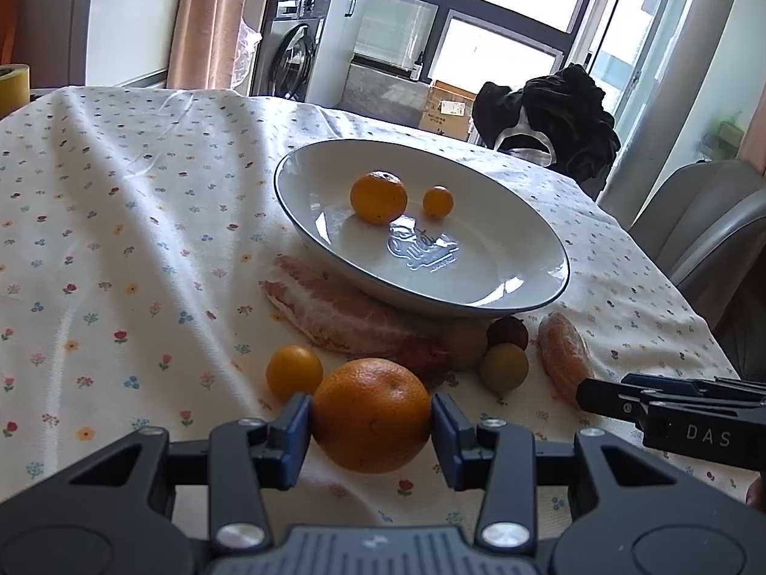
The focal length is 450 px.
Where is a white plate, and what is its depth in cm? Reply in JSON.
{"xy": [491, 259], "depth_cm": 33.2}
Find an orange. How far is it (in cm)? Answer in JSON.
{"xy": [370, 410], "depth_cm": 12.8}
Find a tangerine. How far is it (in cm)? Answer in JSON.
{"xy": [295, 368], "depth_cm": 18.7}
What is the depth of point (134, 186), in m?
0.272
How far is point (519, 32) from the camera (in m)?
2.343
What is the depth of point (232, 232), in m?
0.282
